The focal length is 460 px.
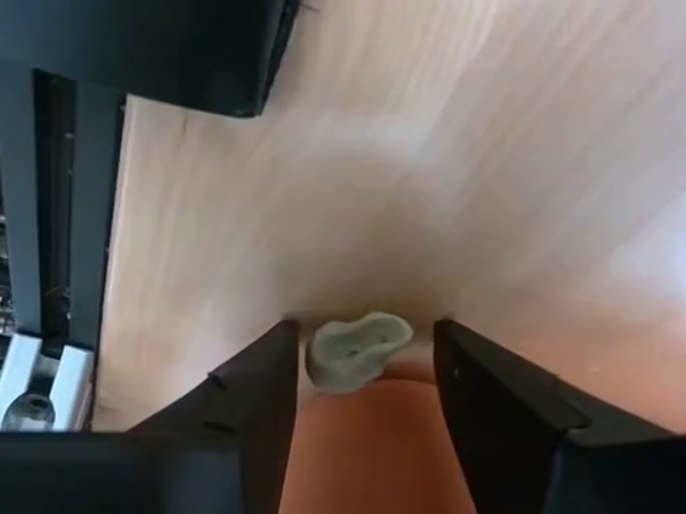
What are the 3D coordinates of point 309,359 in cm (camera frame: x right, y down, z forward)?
(-0.8, 2.3, 10.6)

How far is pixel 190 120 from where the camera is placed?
0.069m

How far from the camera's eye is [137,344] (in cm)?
11.0

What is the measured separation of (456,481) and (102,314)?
8.5 centimetres

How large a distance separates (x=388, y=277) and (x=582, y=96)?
0.046 meters

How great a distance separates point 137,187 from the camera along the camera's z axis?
7.8 cm

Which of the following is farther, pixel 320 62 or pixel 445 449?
pixel 445 449

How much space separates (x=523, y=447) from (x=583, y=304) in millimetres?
46

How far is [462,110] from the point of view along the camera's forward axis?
0.070 meters

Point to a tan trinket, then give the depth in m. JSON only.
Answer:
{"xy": [358, 350], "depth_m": 0.104}

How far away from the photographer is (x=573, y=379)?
0.407 ft

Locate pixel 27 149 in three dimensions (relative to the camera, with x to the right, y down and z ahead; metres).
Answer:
(-0.050, -0.017, 0.070)

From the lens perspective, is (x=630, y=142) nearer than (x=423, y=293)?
Yes

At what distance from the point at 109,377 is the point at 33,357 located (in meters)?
0.020

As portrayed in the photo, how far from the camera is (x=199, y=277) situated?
94mm

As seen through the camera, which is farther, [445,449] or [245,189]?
[445,449]

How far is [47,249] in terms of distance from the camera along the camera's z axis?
3.41 inches

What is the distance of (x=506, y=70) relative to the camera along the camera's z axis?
66 millimetres
